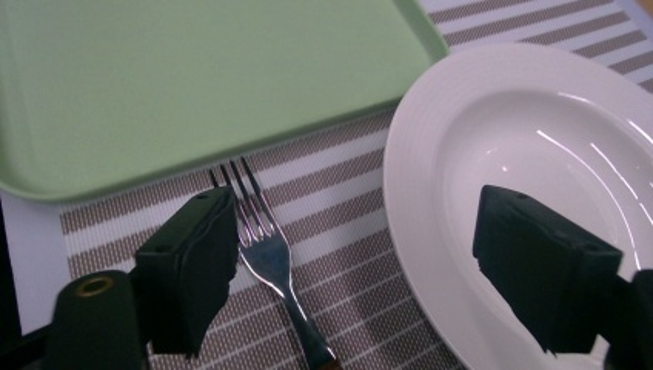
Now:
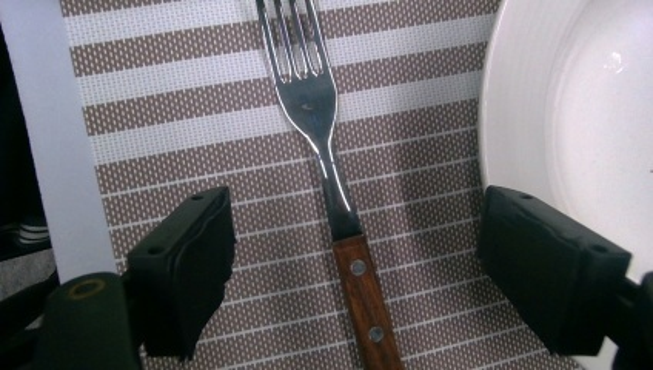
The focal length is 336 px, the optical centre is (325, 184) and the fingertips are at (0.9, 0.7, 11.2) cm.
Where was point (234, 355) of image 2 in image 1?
out of view
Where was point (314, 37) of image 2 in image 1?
[263, 208]
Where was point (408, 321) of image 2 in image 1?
out of view
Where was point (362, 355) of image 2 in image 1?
out of view
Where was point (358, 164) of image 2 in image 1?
[317, 297]
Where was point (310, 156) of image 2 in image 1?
[277, 300]
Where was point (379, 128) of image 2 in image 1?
[327, 264]
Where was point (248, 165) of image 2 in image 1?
[226, 321]
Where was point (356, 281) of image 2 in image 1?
out of view
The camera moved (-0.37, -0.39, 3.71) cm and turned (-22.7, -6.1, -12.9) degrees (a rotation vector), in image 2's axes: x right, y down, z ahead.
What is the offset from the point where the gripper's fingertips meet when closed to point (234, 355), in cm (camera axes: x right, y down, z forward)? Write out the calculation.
In image 1: out of view, so can't triangulate
Estimated depth ≈ 13.5 cm
Right of the camera = (x - centre x) · depth / focal length = (234 - 325) · 13.5 / 336 = -3.7 cm
Down from the camera = (y - centre y) · depth / focal length = (355 - 184) · 13.5 / 336 = 6.9 cm
Offset = (right, down, depth) - fingertips = (-3.7, 6.9, 13.5) - (0.9, 0.7, 11.2) = (-4.6, 6.2, 2.3) cm
Between the fingers? no
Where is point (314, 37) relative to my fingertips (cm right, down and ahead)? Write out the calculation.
In image 1: (263, 208)
Lens distortion: small
With the camera's turn undone = (263, 208) rotated by (22.7, 6.1, 12.9) degrees = (309, 61)
Disparity in y = 61 - 37 = 24 px
Pixels from centre = 61 - 184 = -123 px
Depth = (focal length · move down - pixels from centre · move ahead) / disparity = (336 · (-0.39) - (-123) · 3.71) / 24 = (-131.04 - (-456.33)) / 24 = 325.29 / 24 = 13.6 cm
Right of the camera = (x - centre x) · depth / focal length = (314 - 325) · 13.6 / 336 = -0.4 cm
Down from the camera = (y - centre y) · depth / focal length = (37 - 184) · 13.6 / 336 = -6.0 cm
Offset = (right, down, depth) - fingertips = (-0.4, -6.0, 13.6) - (0.9, 0.7, 11.2) = (-1.3, -6.7, 2.4) cm
Between the fingers? no
